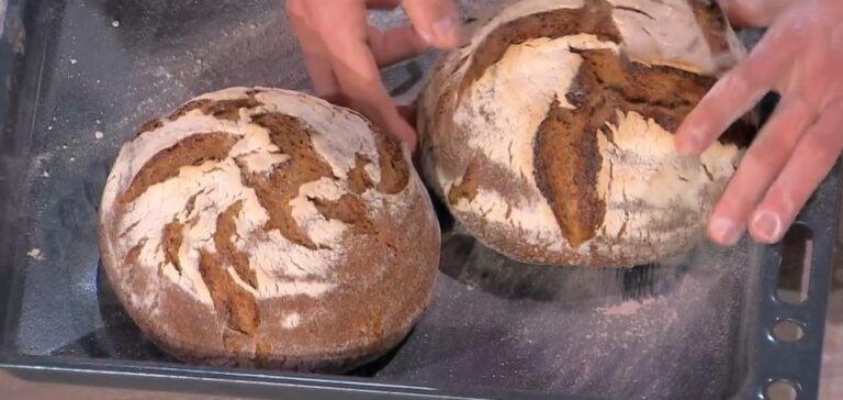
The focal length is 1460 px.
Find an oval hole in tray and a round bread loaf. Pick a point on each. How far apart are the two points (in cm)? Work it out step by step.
Oval hole in tray: pixel (795, 265), depth ~ 83.8 cm
Round bread loaf: pixel (268, 233), depth ~ 76.4 cm
Gap across the image ~ 29.6 cm
Depth gap = 83.8 - 76.4 = 7.4 cm
Straight-line distance = sqrt(gap across the image**2 + depth gap**2) = sqrt(29.6**2 + 7.4**2) = 30.5 cm
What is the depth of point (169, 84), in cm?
92.5
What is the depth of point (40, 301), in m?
0.853
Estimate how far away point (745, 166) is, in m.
0.770
